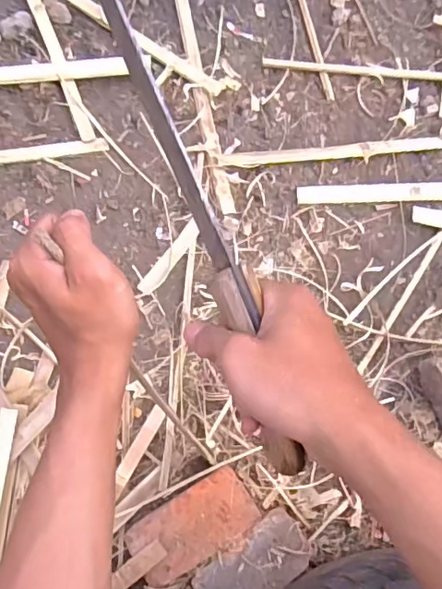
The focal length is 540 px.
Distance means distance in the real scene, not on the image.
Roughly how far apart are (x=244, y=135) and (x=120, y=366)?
0.66m

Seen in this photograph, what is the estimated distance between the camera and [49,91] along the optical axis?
925 mm

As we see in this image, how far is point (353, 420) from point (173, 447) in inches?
21.14

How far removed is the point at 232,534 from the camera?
0.70 meters

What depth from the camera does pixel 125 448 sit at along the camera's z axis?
2.523ft

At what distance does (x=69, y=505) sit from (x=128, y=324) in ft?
0.38

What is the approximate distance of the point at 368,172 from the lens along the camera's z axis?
0.89m

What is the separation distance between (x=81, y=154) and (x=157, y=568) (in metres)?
0.64

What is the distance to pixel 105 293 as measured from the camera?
1.083ft

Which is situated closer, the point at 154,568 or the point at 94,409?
the point at 94,409

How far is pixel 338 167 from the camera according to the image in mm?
899

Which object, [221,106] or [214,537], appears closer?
[214,537]

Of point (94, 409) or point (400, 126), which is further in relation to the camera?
point (400, 126)

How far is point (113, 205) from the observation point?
86.8 cm

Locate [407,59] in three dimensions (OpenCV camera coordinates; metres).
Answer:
(0.320, -0.403, 0.964)

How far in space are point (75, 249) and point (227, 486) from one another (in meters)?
0.51

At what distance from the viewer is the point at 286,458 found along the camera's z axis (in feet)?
1.09

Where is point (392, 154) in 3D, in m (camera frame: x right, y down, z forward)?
(0.277, -0.225, 0.897)

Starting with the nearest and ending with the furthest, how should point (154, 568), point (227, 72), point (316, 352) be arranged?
point (316, 352) < point (154, 568) < point (227, 72)

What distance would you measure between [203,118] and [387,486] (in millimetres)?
769

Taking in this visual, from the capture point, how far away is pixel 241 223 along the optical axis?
2.832 ft

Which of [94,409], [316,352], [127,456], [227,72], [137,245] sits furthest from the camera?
[227,72]

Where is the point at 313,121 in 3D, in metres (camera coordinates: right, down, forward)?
(0.154, -0.290, 0.929)
